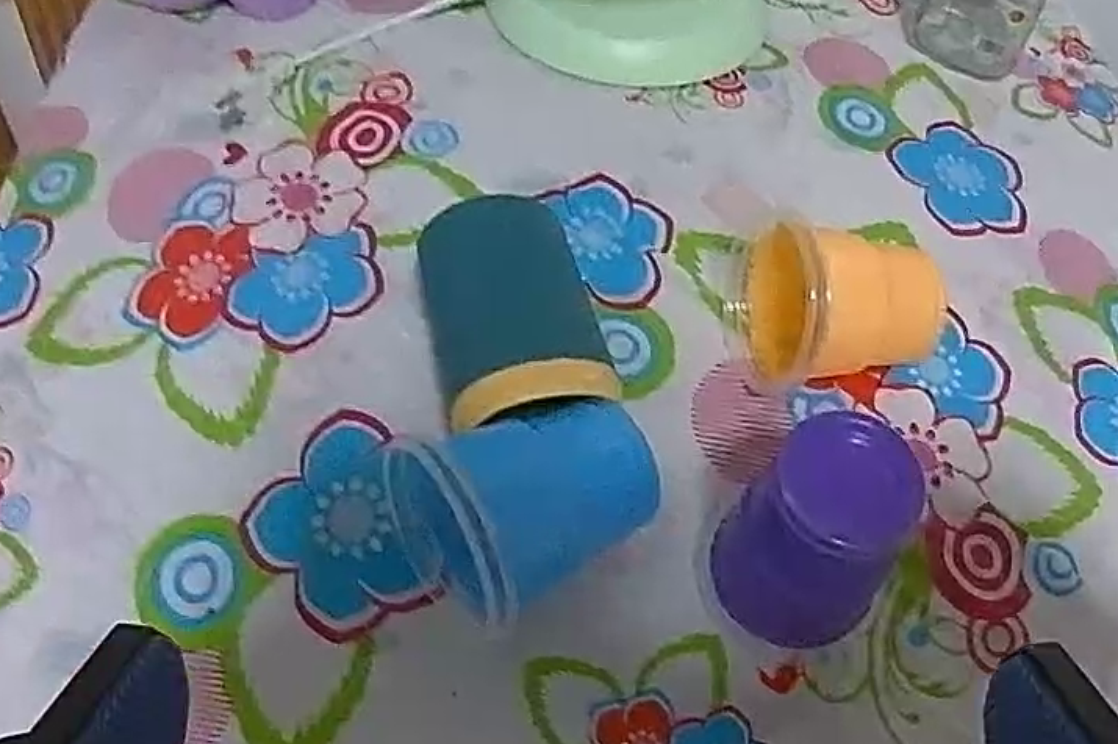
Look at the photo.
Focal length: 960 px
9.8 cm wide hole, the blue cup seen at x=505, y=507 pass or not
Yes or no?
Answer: yes
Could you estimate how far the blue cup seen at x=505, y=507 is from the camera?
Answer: 30.5 cm
